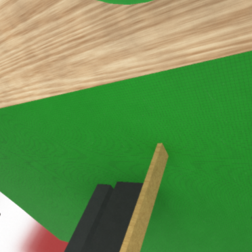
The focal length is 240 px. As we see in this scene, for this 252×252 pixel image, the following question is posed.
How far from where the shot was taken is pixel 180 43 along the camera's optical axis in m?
0.315

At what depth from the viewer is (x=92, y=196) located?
8.545 ft

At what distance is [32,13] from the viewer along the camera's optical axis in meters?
0.360

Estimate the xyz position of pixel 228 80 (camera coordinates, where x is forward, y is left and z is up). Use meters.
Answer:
(1.288, -0.540, 0.240)

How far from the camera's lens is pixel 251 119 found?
140.8 centimetres

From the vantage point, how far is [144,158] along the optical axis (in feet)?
6.739

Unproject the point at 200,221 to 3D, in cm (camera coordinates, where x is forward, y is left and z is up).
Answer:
(250.2, -77.4, -99.8)

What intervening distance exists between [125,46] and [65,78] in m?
0.146

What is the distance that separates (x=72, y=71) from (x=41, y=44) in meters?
0.067

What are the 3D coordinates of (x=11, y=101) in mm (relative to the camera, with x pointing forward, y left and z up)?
(554, 272, 57)

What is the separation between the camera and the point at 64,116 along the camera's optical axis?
2.032 m

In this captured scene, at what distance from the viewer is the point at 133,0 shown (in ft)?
0.896

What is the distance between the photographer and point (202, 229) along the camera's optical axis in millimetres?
2622

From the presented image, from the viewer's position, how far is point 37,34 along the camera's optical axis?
386 mm

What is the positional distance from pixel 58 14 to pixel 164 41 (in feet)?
0.528
